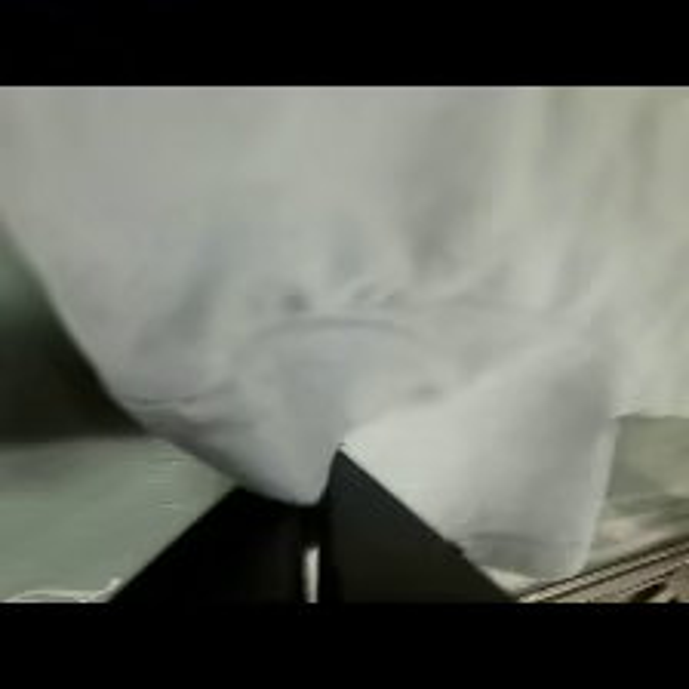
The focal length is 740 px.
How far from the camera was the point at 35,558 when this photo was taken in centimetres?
16.0
